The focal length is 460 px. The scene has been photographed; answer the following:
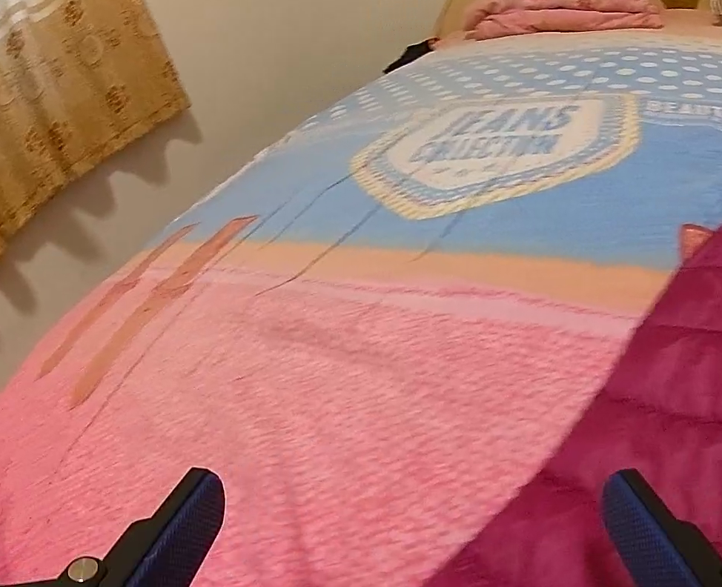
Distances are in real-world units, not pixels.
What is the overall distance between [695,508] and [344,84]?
214.5cm

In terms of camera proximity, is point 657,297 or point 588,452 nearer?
point 588,452

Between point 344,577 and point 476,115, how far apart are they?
541mm

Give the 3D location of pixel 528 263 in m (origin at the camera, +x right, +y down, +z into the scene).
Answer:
(0.105, -0.020, 0.277)

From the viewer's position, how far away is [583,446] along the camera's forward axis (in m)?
0.156

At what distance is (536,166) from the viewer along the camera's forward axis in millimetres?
382

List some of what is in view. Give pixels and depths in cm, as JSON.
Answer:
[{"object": "folded pink blanket", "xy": [562, 1], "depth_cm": 97.7}, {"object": "bed", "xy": [331, 364], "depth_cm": 26.4}]

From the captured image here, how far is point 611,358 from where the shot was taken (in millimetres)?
198

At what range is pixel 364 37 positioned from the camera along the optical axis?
1.877m

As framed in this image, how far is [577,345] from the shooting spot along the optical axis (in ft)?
0.696

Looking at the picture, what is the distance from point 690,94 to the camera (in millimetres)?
447

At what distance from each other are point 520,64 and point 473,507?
82.5 centimetres

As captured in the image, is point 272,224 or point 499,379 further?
point 272,224

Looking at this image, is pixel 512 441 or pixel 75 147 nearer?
pixel 512 441

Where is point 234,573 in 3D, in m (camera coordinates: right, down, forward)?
(-0.061, 0.124, 0.175)

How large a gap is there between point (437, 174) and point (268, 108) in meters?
1.458

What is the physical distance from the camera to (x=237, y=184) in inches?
25.57

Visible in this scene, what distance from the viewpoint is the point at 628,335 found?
192 mm
